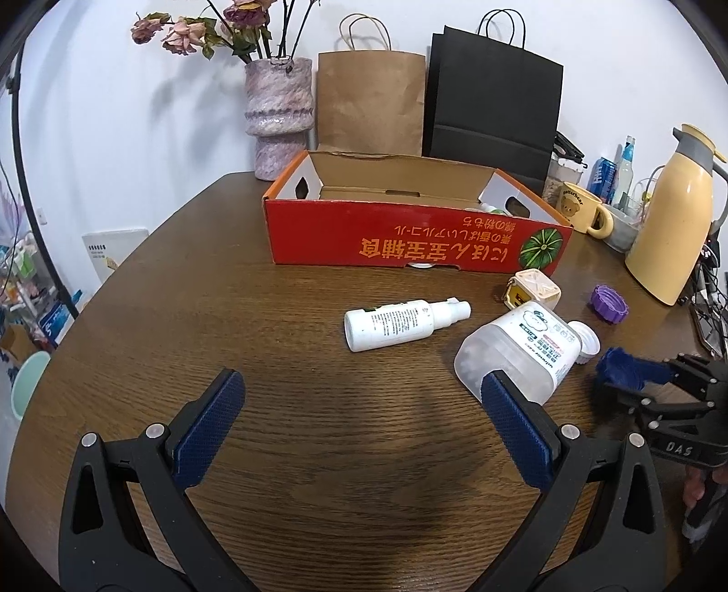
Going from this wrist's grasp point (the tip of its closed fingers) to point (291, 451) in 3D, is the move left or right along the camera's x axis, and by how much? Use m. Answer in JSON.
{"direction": "left", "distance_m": 0.039}

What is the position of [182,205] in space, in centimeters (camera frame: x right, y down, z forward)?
(-48.3, -22.5, 62.0)

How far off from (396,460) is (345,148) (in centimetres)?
51.2

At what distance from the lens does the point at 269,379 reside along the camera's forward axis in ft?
0.562

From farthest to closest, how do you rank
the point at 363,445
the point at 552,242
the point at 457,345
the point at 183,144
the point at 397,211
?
the point at 183,144 → the point at 552,242 → the point at 397,211 → the point at 457,345 → the point at 363,445

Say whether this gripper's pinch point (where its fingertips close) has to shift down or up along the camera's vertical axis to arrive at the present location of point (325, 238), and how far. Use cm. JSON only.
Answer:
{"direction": "up", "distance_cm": 8.0}

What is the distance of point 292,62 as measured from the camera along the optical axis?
33.8 centimetres

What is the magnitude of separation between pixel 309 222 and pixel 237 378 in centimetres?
16.9

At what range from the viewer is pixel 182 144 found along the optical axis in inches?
20.32

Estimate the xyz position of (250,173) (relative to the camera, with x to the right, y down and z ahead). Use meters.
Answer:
(-0.244, -0.252, 0.541)

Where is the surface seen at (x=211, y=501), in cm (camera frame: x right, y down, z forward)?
(-8.1, 11.4, 10.2)

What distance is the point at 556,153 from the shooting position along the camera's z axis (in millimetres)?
411

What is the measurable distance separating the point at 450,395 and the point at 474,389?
1.6 cm

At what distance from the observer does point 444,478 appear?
0.407 feet

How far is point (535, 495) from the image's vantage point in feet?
0.352

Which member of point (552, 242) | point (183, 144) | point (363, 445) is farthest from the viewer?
point (183, 144)

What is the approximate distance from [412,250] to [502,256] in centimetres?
9.8

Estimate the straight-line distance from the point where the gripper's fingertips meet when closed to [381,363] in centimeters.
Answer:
6.1

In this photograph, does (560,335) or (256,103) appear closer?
(560,335)

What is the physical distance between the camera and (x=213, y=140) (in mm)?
520

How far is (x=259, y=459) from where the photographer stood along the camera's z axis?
128mm

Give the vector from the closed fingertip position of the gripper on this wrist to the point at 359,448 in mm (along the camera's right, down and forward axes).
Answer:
(-1, 55, 9)

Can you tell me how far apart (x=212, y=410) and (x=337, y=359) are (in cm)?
11.7

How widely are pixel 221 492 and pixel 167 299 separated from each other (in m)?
0.188

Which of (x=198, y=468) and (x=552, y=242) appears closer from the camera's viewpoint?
(x=198, y=468)

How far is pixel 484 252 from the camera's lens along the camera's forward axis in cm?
26.4
